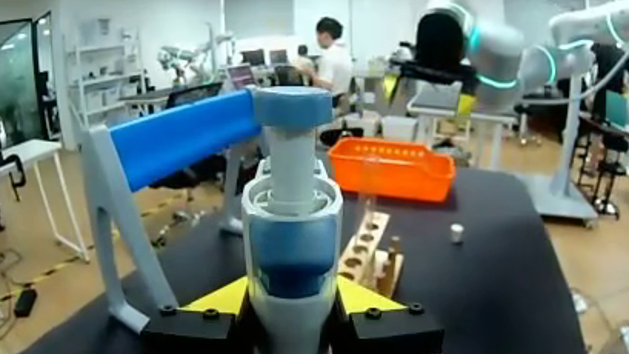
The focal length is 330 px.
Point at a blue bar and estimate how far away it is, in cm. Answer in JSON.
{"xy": [159, 145], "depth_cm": 33.1}
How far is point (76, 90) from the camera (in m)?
3.99
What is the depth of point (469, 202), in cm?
66.0
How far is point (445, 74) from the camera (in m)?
0.42
